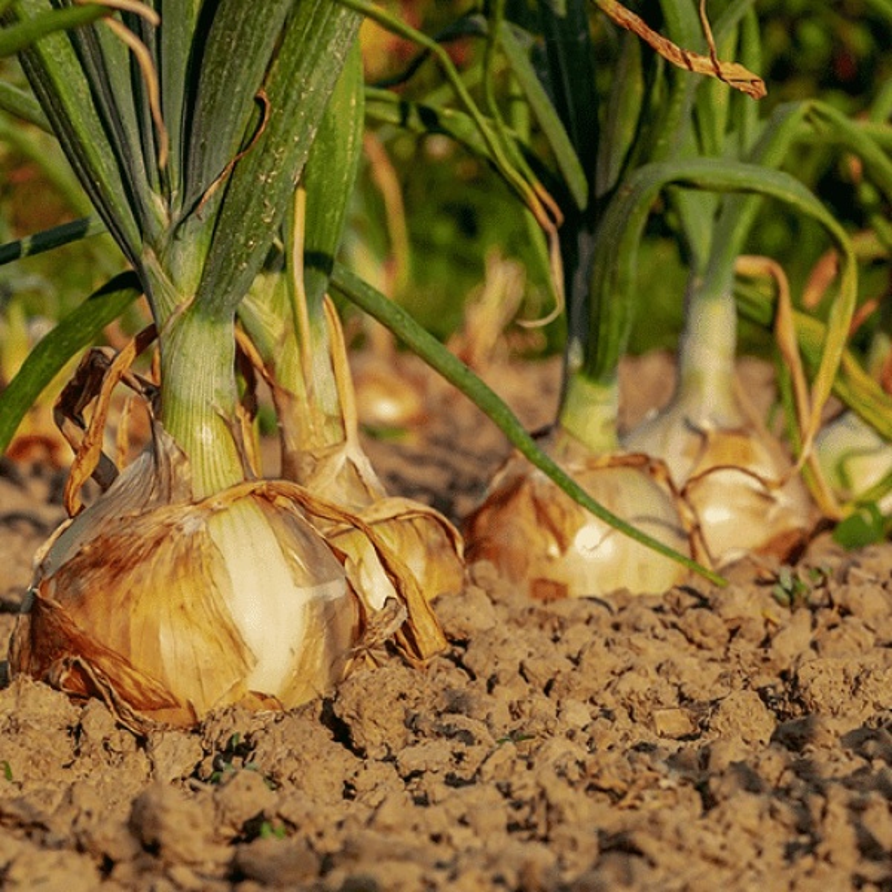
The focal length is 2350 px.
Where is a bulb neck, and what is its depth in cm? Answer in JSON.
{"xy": [201, 397], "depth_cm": 59.9}
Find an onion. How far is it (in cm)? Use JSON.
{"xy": [205, 598], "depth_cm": 57.7}
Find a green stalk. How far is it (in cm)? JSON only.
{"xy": [489, 406], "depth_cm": 64.5}
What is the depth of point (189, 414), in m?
0.598
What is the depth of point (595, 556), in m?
0.714
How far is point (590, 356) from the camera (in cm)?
72.8
